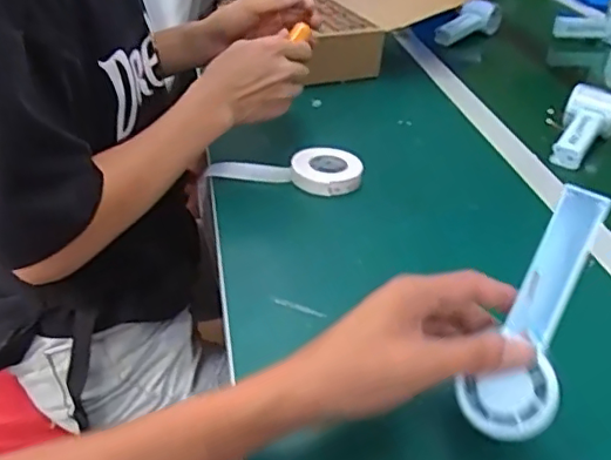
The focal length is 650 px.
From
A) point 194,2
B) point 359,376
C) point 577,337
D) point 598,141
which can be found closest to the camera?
point 359,376

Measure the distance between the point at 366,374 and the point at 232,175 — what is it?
37.9cm

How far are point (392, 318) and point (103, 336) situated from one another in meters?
0.418

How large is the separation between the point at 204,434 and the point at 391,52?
862mm

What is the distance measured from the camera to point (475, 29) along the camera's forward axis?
1.165 meters

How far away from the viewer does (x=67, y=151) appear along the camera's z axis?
0.511m

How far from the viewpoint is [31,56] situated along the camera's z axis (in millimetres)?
493

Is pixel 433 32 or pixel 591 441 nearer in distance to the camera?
pixel 591 441

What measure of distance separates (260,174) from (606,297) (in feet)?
1.282

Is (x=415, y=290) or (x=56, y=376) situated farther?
(x=56, y=376)

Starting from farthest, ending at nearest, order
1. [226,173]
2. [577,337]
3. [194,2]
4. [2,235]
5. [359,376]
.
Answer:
[194,2]
[226,173]
[2,235]
[577,337]
[359,376]

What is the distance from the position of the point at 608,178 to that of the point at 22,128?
1641mm

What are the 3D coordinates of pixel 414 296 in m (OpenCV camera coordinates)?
(0.065, 0.040, 0.391)

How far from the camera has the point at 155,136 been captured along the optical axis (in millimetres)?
608

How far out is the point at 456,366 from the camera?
365mm

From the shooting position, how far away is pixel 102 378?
69.8 centimetres

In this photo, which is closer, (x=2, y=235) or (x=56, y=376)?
(x=2, y=235)

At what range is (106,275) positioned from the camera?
2.352 feet

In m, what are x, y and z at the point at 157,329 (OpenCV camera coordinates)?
(-0.168, 0.112, 0.740)

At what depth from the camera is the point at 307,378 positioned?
36.3 cm

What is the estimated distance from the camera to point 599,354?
403 mm

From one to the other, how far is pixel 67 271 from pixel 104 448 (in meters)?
0.234

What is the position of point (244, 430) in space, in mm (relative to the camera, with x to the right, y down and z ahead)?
(-34, 111, 364)
